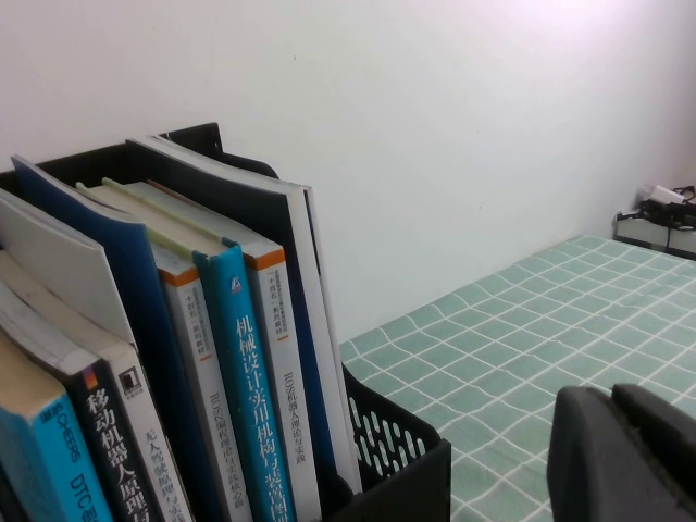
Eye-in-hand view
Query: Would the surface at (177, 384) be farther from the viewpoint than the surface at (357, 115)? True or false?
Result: false
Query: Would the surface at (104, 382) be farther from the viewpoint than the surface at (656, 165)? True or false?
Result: false
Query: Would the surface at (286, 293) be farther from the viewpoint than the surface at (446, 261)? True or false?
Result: false
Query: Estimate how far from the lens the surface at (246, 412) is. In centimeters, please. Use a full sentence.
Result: Relative to the camera, the surface at (246, 412) sits at a depth of 38 cm.
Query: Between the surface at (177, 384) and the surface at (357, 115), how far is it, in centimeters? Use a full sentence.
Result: A string stretched from the surface at (357, 115) to the surface at (177, 384) would measure 47 cm.
